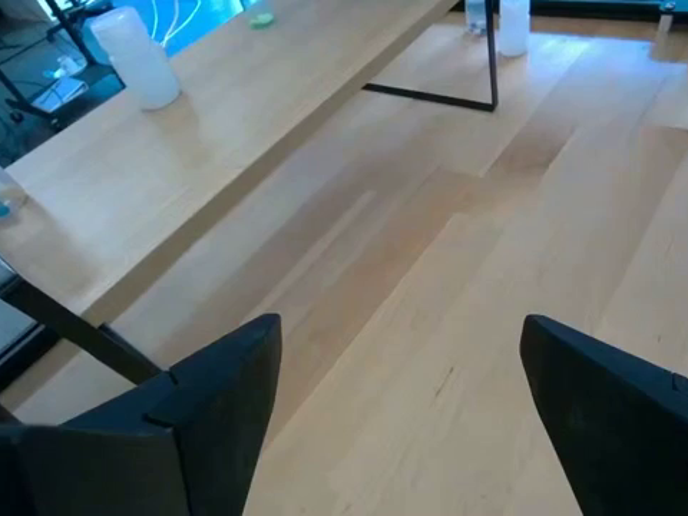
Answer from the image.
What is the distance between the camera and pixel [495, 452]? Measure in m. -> 0.268 meters.
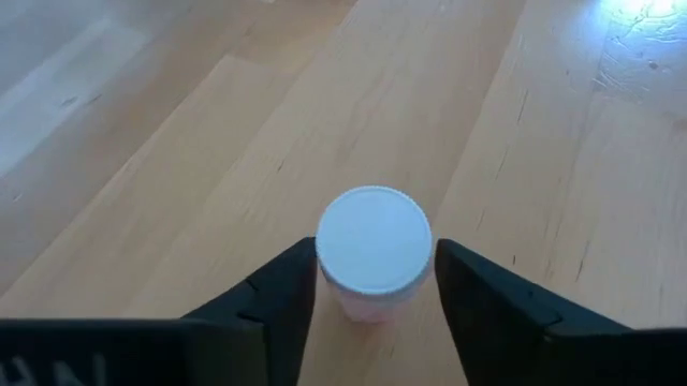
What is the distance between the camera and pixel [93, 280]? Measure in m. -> 0.138 meters.
